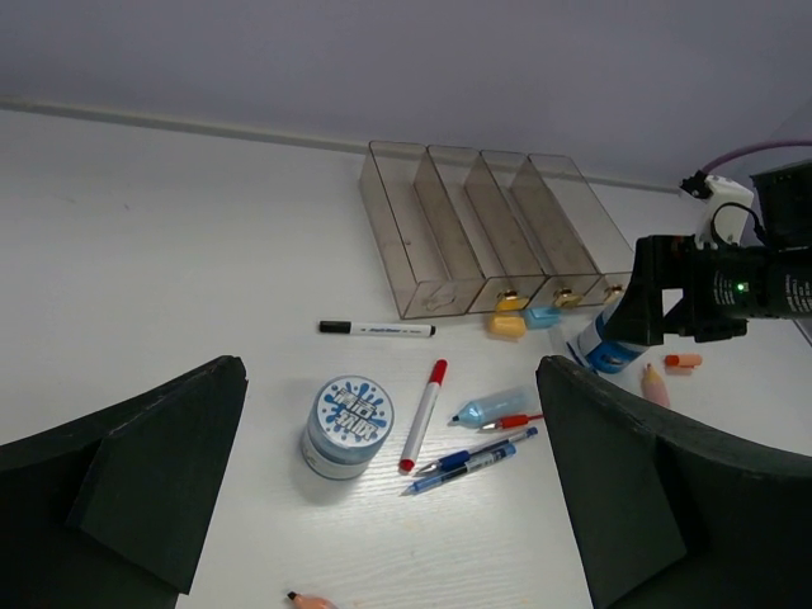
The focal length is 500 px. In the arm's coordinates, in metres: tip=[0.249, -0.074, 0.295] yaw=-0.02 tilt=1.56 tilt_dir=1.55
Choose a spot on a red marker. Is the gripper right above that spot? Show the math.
Red marker: pixel (433, 390)
Where the gripper would land: (294, 567)
Error right in the image ≈ 0.110 m
Error up in the image ≈ 0.163 m
Image right, in the arm's axes = (cos(yaw), sin(yaw)) = (cos(-0.02), sin(-0.02)) = (1.000, -0.020)
Image up, in the arm's axes = (-sin(yaw), cos(yaw)) = (0.020, 1.000)
Move = error right * image right + error up * image up = 0.110 * (1.000, -0.020) + 0.163 * (0.020, 1.000) = (0.113, 0.161) m
New position = tip + move = (0.249, -0.074) + (0.113, 0.161) = (0.362, 0.087) m
Distance to move = sqrt(0.113^2 + 0.161^2) = 0.197 m
Lined up (within 0.02 m)? 0.197 >= 0.02, so no
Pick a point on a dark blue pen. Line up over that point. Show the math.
Dark blue pen: pixel (452, 462)
Where the gripper would land: (294, 567)
Error right in the image ≈ 0.126 m
Error up in the image ≈ 0.093 m
Image right, in the arm's axes = (cos(yaw), sin(yaw)) = (cos(-0.02), sin(-0.02)) = (1.000, -0.020)
Image up, in the arm's axes = (-sin(yaw), cos(yaw)) = (0.020, 1.000)
Move = error right * image right + error up * image up = 0.126 * (1.000, -0.020) + 0.093 * (0.020, 1.000) = (0.128, 0.090) m
New position = tip + move = (0.249, -0.074) + (0.128, 0.090) = (0.377, 0.016) m
Distance to move = sqrt(0.128^2 + 0.090^2) = 0.156 m
Lined up already (within 0.02 m)? 0.156 >= 0.02, so no
